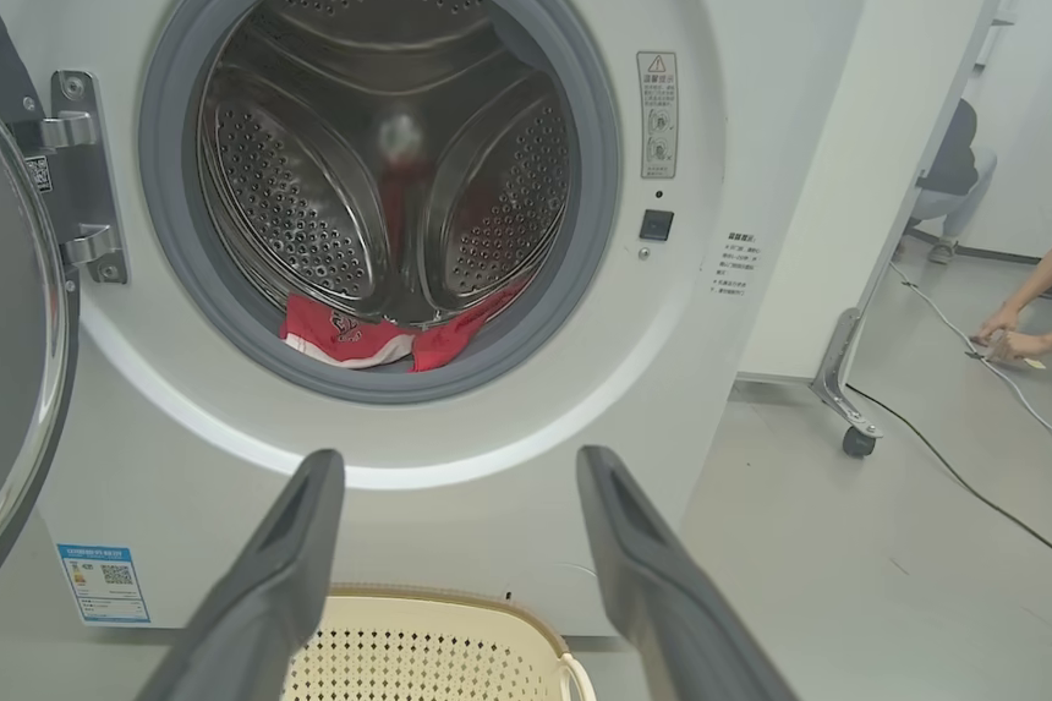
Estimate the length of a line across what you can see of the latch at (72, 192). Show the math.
True size ≈ 12.3 cm
Edges: (52, 76), (86, 267)
Size in pixels = √((86 - 52)² + (267 - 76)²) = 194 px
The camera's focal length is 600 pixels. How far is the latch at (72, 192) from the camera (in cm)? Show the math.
Depth = focal length × true size / size in pixels = 600 × 12.3 / 194 = 38.0 cm
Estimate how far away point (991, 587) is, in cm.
84.2
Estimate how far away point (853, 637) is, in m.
0.733
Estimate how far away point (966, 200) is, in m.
2.492
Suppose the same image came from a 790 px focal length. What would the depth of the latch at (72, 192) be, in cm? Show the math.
Depth = focal length × true size / size in pixels = 790 × 12.3 / 194 = 50.1 cm
